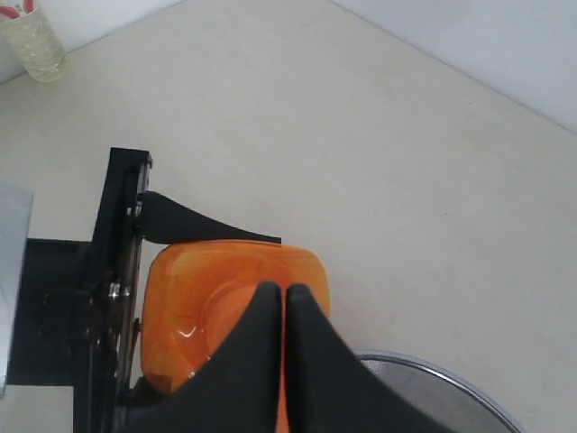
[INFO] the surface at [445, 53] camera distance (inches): 23.3
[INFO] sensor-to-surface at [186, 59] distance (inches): 25.2
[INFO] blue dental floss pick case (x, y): not in the image
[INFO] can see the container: true
